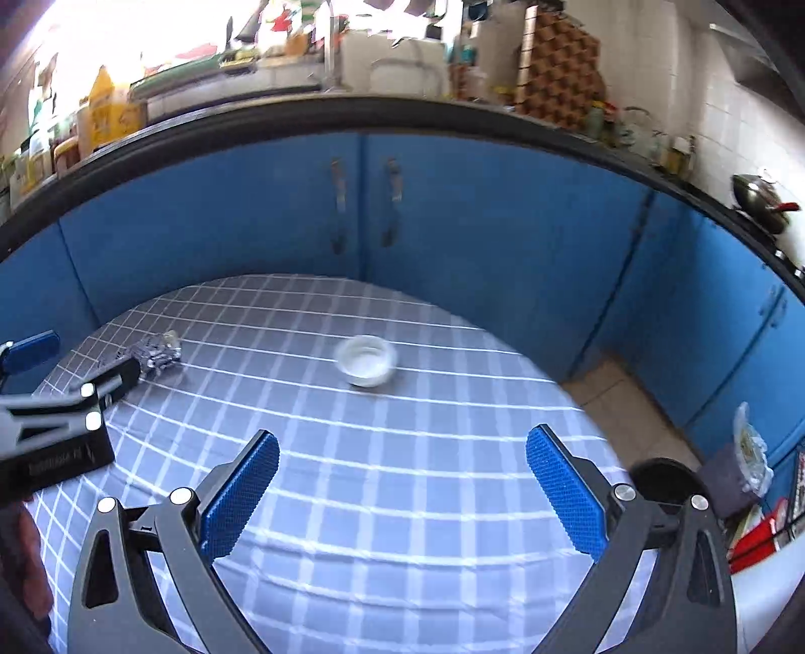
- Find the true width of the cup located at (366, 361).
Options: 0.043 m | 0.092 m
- 0.043 m
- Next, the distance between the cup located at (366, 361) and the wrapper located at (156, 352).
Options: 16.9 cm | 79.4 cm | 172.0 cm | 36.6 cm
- 16.9 cm
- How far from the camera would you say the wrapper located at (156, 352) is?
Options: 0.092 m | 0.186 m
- 0.186 m
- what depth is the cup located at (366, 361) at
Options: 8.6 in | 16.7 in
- 8.6 in
